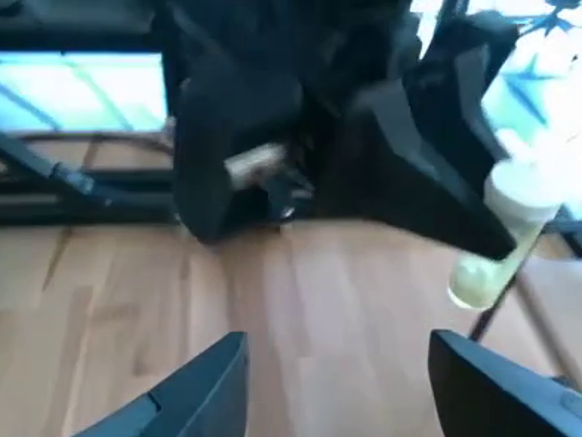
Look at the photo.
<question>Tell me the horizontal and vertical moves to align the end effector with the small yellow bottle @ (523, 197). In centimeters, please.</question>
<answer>Right by 6.7 centimeters and up by 2.0 centimeters.</answer>
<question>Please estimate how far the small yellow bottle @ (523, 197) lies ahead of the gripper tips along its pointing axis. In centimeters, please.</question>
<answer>About 7.0 centimeters.</answer>
